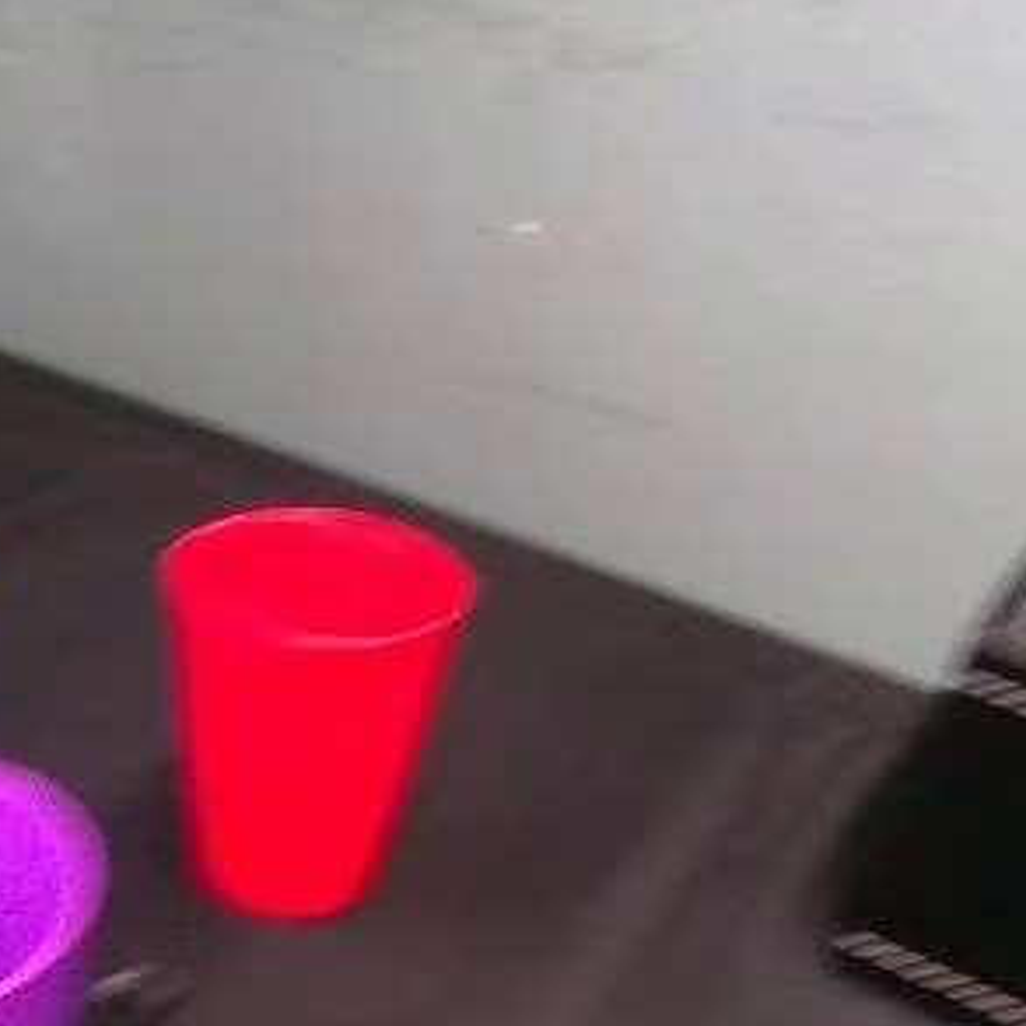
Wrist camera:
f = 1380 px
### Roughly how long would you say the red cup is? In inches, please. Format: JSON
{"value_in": 3.8}

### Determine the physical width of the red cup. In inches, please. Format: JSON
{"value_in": 2.2}

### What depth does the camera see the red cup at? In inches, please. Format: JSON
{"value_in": 13.2}

